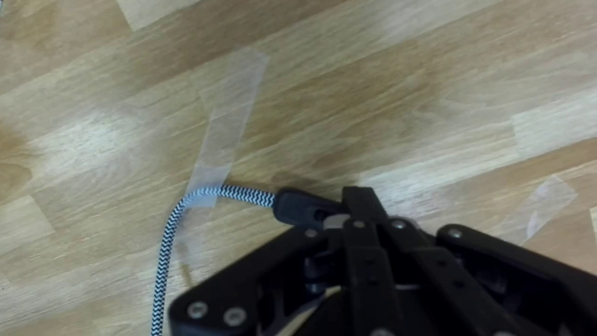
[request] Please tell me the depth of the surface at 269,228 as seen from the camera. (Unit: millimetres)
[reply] 191
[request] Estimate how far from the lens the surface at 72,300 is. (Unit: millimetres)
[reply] 214
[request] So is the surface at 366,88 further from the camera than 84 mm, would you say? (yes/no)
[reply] yes
